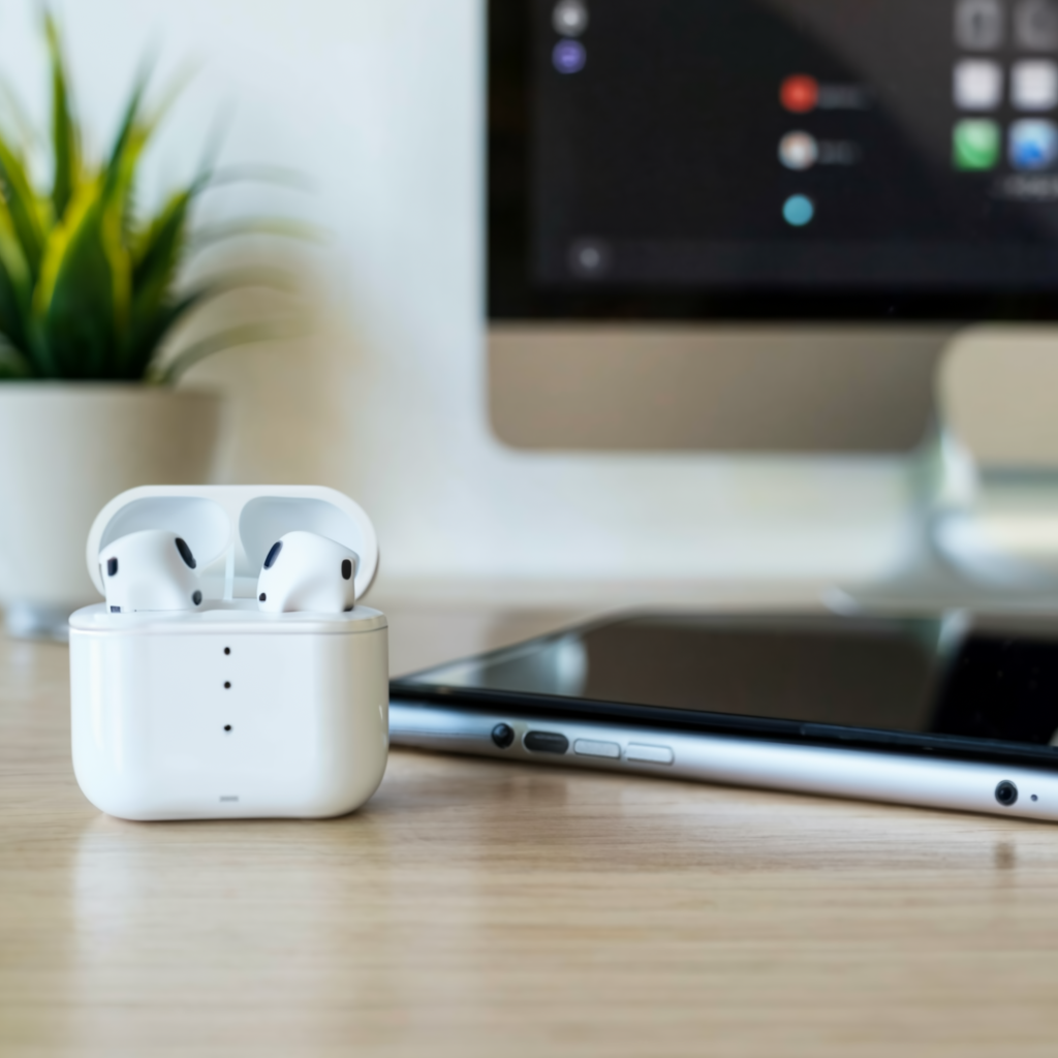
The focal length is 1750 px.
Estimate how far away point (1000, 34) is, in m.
0.542
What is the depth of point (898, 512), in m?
0.676
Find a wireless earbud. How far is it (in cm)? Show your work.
Location: (308, 576)
Opposite edges: (257, 579), (355, 571)
Span in pixels = sqrt((355 - 257)^2 + (579 - 571)^2) = 98 px
True span: about 1.7 cm
Depth = focal length * true span / span in pixels = 1750 * 1.7 / 98 = 30.4 cm
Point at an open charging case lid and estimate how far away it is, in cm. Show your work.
Location: (236, 529)
Opposite edges: (92, 525), (373, 531)
Span in pixels = sqrt((373 - 92)^2 + (531 - 525)^2) = 281 px
True span: about 5.0 cm
Depth = focal length * true span / span in pixels = 1750 * 5.0 / 281 = 31.1 cm
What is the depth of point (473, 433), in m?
0.686
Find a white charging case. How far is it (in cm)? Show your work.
Location: (228, 670)
Opposite edges: (210, 816), (254, 486)
Span in pixels = sqrt((254 - 210)^2 + (816 - 486)^2) = 333 px
True span: about 5.6 cm
Depth = focal length * true span / span in pixels = 1750 * 5.6 / 333 = 29.4 cm
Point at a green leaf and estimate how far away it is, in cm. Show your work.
Location: (61, 127)
Opposite edges: (49, 12), (61, 218)
Span in pixels = sqrt((61 - 49)^2 + (218 - 12)^2) = 206 px
True span: about 6.5 cm
Depth = focal length * true span / span in pixels = 1750 * 6.5 / 206 = 55.2 cm
